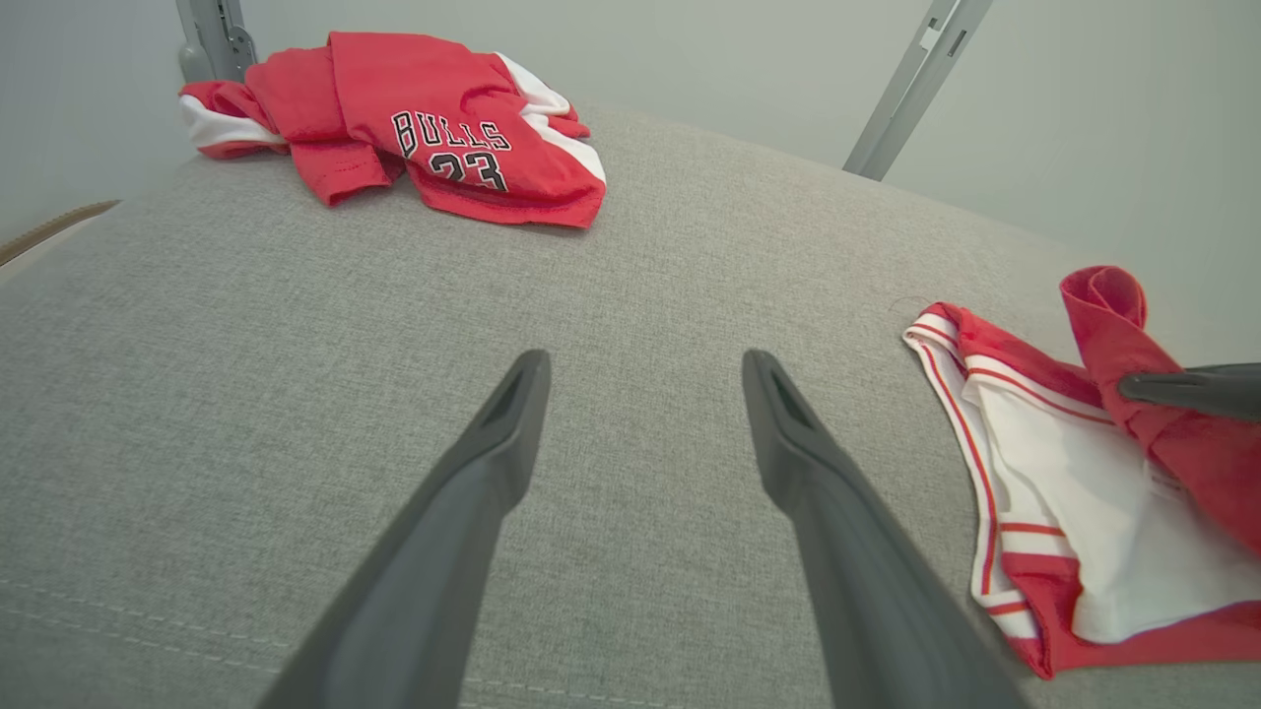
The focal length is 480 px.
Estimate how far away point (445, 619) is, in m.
0.060
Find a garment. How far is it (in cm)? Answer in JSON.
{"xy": [378, 104], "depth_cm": 25.3}
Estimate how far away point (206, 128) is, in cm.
26.6
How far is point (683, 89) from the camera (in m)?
0.728
